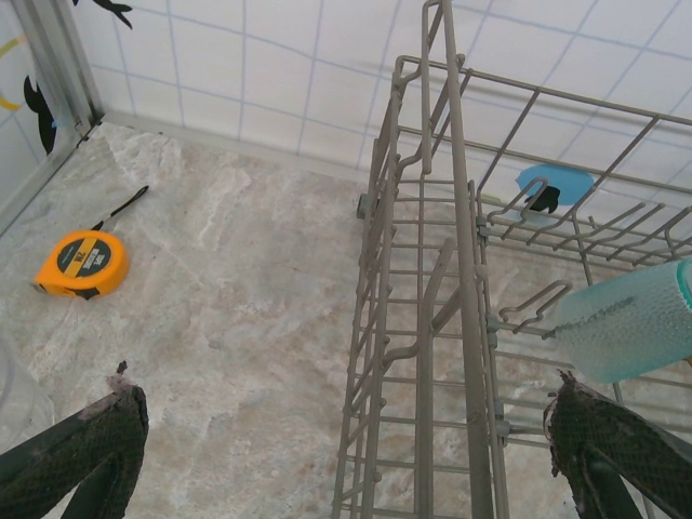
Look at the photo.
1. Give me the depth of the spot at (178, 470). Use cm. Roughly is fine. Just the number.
29
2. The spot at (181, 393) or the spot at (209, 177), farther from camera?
spot at (209, 177)
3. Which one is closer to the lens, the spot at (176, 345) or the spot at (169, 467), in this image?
spot at (169, 467)
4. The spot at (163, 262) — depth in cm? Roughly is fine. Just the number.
39
